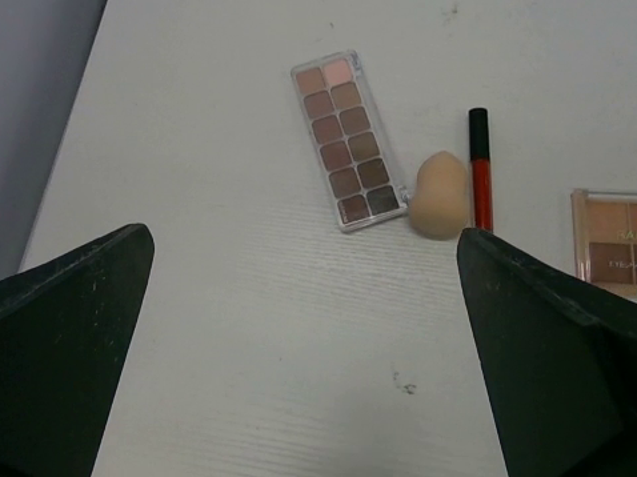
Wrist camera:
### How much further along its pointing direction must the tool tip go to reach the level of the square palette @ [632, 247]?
About 9.3 cm along the axis.

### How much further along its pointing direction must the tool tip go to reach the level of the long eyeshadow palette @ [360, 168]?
About 15.4 cm along the axis.

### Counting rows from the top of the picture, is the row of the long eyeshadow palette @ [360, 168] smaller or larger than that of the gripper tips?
The row number is smaller for the long eyeshadow palette @ [360, 168].

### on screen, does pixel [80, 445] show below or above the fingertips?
Pixel [80, 445] appears below the fingertips in the picture.

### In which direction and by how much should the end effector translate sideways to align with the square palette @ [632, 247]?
I'd say 20.1 cm to the right.

